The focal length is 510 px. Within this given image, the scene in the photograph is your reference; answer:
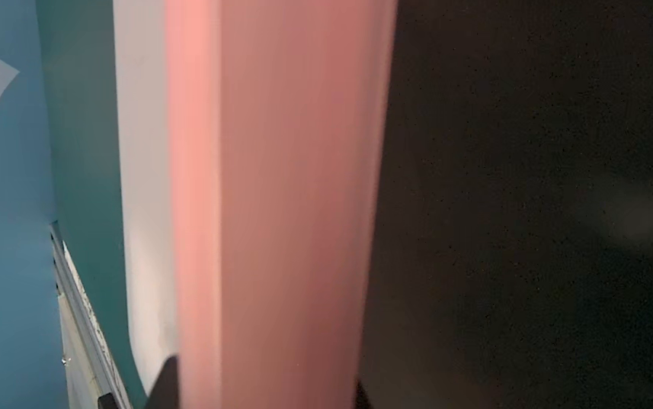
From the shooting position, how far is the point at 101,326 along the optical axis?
38.6 centimetres

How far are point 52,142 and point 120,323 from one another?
0.707 ft

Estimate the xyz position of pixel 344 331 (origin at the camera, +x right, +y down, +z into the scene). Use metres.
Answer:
(0.001, 0.012, 0.061)

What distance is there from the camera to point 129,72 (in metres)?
0.162

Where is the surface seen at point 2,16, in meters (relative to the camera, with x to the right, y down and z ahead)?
(-0.289, -0.153, 0.396)

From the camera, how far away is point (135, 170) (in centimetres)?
17.5

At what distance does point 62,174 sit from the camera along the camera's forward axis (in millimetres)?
421

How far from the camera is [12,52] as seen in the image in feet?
1.360

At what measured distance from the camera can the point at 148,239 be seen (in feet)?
0.580

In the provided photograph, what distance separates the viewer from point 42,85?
44.5 centimetres

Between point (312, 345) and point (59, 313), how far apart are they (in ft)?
1.933

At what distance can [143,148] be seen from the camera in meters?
0.165

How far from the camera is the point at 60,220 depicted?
0.478 meters

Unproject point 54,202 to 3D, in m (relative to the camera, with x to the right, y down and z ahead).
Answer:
(-0.284, 0.000, 0.505)
